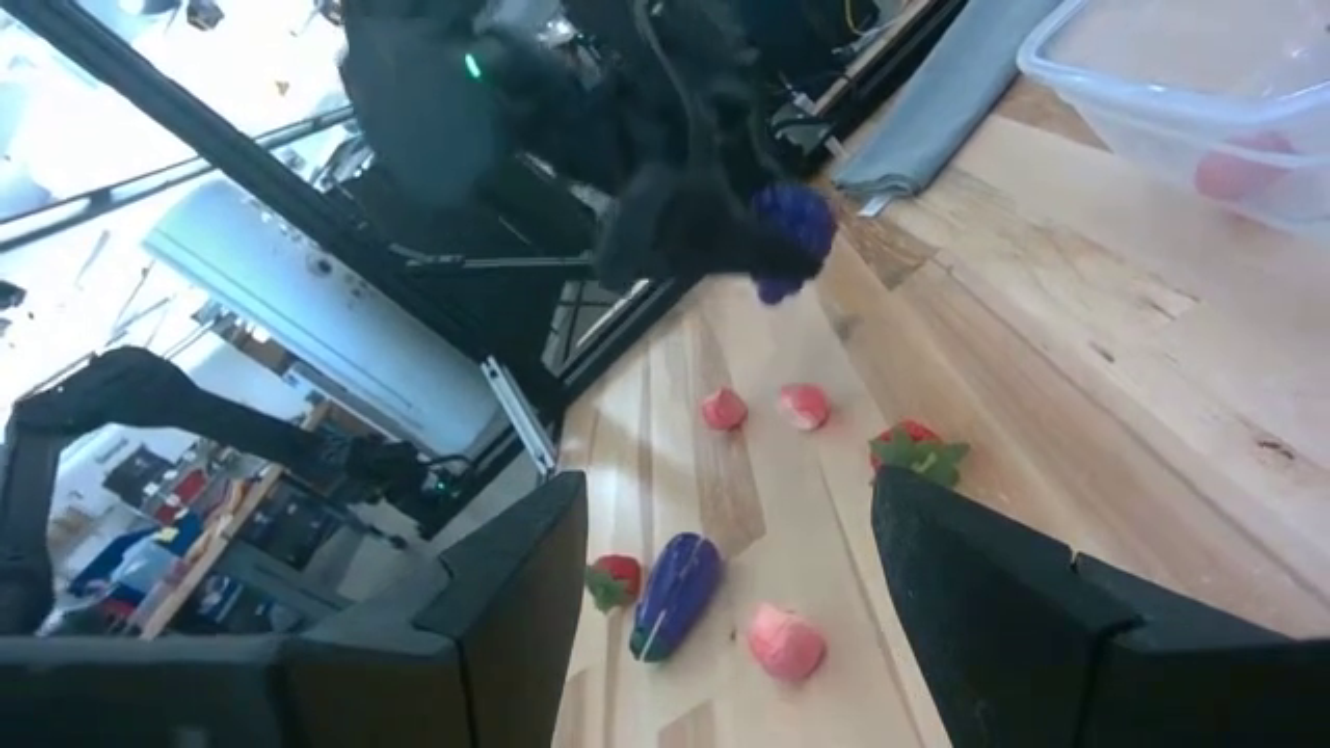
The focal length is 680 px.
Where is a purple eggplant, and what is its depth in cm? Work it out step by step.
Position in the image: (686, 570)
Endpoints: (642, 660), (703, 539)
Span in pixels = √((703 - 642)² + (660 - 539)²) = 136 px
Actual span ≈ 7.2 cm
Distance from the camera = focal length × actual span / span in pixels = 680 × 7.2 / 136 = 36.0 cm
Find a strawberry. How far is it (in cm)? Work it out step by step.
Position in the image: (616, 570)
Endpoints: (607, 555), (622, 605)
Span in pixels = √((622 - 607)² + (605 - 555)²) = 52 px
Actual span ≈ 3.2 cm
Distance from the camera = focal length × actual span / span in pixels = 680 × 3.2 / 52 = 41.8 cm
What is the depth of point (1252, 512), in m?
0.207
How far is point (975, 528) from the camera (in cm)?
8.1
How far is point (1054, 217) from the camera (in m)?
0.363
